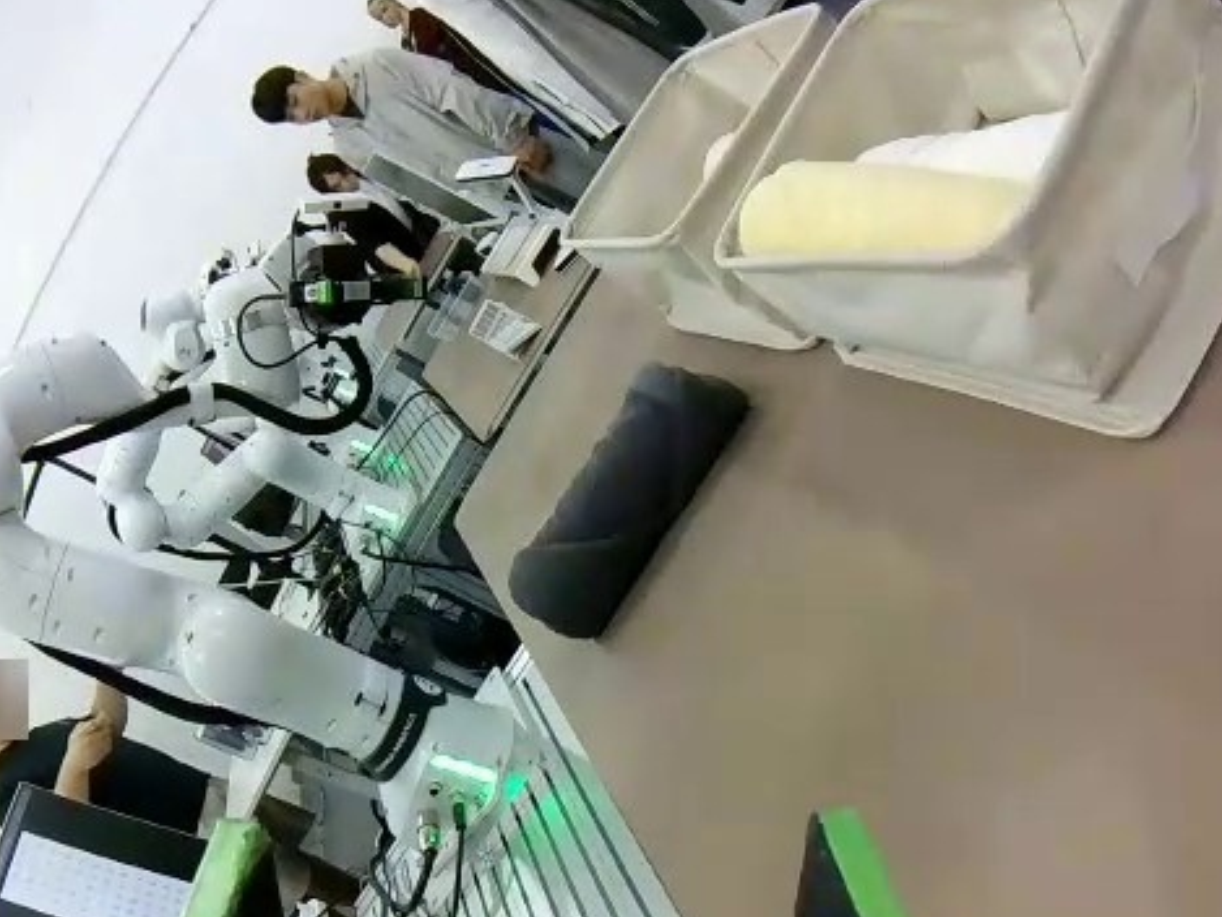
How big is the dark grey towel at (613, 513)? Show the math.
Real size ~ 20.9 cm
Edge pixels: (543, 620), (704, 376)
Size in the image = sqrt((704 - 543)**2 + (620 - 376)**2) = 292 px
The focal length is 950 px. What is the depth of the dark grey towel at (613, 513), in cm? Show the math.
Distance from the camera = focal length * real size / size in the image = 950 * 20.9 / 292 = 68.0 cm
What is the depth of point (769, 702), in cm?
50.7
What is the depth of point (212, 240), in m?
4.603
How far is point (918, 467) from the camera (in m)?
0.483
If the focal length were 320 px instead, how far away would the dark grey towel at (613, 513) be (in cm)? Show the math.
Distance from the camera = focal length * real size / size in the image = 320 * 20.9 / 292 = 22.9 cm
